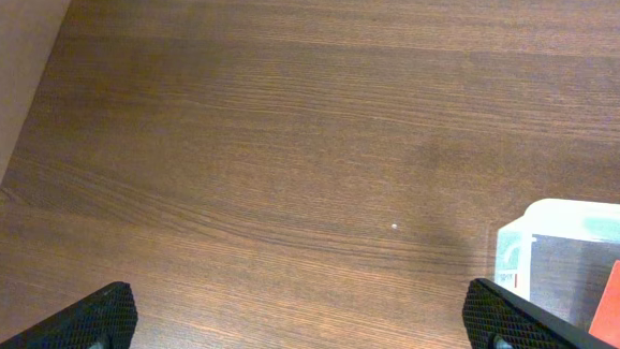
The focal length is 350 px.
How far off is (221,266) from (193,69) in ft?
0.915

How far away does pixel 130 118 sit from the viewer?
0.486 m

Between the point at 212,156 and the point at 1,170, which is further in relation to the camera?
the point at 1,170

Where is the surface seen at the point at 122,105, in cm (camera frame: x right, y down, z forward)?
(-27.0, -9.9, 49.4)

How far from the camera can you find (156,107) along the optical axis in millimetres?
484

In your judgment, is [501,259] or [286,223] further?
[286,223]

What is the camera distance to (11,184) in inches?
19.25

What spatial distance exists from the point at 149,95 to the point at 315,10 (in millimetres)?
264

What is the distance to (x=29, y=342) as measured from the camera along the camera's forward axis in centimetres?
6.0

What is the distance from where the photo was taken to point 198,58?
0.495 metres

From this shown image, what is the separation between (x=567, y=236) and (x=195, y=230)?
41.0 centimetres

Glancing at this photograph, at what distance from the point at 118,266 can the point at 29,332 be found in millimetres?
417

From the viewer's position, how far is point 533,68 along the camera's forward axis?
1.359ft

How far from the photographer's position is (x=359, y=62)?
0.453m

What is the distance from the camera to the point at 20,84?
0.505 meters

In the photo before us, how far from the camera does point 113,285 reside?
3.41 inches

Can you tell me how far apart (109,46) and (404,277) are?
21.16 inches

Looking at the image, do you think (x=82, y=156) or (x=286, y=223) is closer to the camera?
(x=286, y=223)

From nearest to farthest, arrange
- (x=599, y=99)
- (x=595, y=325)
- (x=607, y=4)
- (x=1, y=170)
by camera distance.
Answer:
1. (x=595, y=325)
2. (x=599, y=99)
3. (x=607, y=4)
4. (x=1, y=170)

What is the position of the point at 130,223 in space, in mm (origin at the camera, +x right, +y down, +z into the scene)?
(-231, 64, 441)

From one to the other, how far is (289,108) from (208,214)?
0.549 ft

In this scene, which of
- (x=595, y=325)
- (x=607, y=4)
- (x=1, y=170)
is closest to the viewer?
(x=595, y=325)

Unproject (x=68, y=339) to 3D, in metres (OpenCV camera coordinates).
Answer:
(-0.048, 0.033, 0.067)
